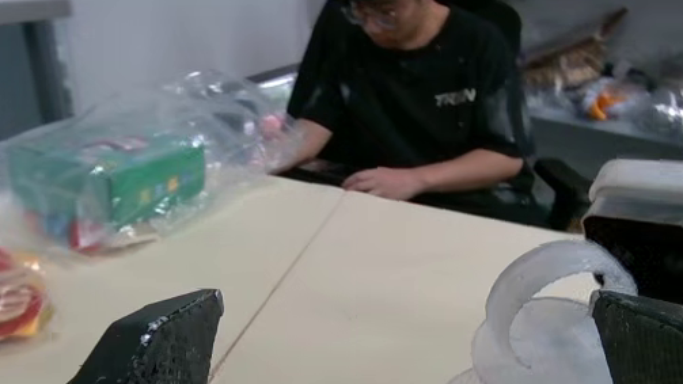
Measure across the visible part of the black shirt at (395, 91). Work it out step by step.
True size ~ 44.2 cm
Edges: (308, 99), (519, 80)
Size in the image = sqrt((519 - 308)**2 + (99 - 80)**2) = 212 px
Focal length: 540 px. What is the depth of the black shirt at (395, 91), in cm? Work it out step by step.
Depth = focal length * true size / size in the image = 540 * 44.2 / 212 = 112.6 cm
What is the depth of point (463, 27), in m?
1.051
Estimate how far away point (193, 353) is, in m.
0.087
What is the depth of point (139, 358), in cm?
6.9
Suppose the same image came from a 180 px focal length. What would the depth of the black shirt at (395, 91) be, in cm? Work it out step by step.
Depth = focal length * true size / size in the image = 180 * 44.2 / 212 = 37.5 cm
